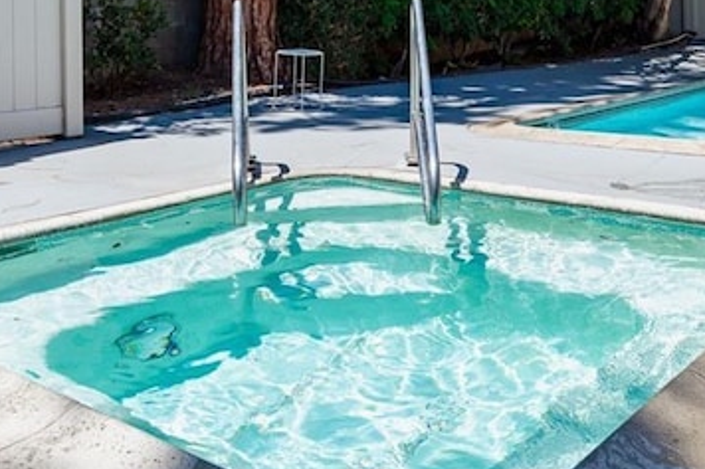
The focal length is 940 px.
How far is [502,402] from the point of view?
2.85 metres

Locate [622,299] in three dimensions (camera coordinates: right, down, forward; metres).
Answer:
(1.03, 0.25, 3.59)

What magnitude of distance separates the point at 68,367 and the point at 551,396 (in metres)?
1.54

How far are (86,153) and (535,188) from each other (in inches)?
116

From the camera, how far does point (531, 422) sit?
268 centimetres

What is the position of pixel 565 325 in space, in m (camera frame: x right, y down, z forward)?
(0.78, 0.33, 3.45)

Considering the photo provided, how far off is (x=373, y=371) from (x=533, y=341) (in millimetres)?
610

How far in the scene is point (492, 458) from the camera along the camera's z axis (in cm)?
249

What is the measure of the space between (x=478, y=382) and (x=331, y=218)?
1.95 metres

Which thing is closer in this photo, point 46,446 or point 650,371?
point 46,446

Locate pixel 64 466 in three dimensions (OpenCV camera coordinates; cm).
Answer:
(-59, 47, 198)

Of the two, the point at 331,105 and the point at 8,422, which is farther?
the point at 331,105

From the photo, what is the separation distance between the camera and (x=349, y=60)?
10.4m

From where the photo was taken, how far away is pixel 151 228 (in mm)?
4339

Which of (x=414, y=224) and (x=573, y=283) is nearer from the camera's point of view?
(x=573, y=283)

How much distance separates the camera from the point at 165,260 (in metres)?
4.11

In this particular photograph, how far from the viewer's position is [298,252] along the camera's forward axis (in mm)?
4363

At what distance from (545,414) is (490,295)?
1.09m

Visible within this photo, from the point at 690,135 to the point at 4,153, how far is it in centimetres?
545

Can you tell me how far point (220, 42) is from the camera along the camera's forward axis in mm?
9586

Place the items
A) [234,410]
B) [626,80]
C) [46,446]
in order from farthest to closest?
1. [626,80]
2. [234,410]
3. [46,446]

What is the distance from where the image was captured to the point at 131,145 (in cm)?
631

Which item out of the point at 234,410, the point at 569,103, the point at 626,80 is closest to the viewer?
the point at 234,410
